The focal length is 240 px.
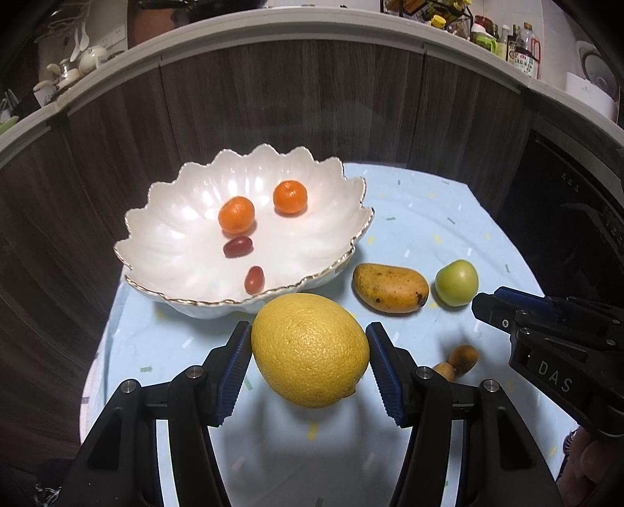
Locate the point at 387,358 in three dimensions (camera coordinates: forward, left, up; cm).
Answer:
(8.2, -2.9, -3.5)

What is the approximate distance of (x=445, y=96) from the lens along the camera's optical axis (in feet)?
1.32

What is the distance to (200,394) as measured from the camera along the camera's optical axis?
0.06m

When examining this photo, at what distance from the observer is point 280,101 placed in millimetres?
425

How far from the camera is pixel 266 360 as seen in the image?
95mm

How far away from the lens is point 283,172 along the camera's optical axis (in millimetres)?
333

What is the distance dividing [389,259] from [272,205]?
0.569ft

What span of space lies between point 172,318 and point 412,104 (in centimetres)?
61.7

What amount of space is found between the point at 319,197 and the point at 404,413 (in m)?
0.29

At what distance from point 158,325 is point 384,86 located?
1.944 ft

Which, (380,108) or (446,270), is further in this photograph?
(380,108)

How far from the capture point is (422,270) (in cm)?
25.1

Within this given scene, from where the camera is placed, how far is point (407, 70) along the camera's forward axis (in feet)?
1.21

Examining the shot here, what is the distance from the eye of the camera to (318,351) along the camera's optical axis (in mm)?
90

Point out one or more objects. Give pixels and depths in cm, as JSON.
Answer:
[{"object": "large yellow citrus fruit", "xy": [310, 349], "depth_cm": 9.0}, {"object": "white scalloped bowl", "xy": [164, 218], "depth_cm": 27.0}]

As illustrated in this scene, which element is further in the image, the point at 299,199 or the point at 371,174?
the point at 371,174

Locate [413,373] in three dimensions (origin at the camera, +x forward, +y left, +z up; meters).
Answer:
(0.072, -0.036, -0.037)

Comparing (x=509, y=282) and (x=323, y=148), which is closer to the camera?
(x=509, y=282)
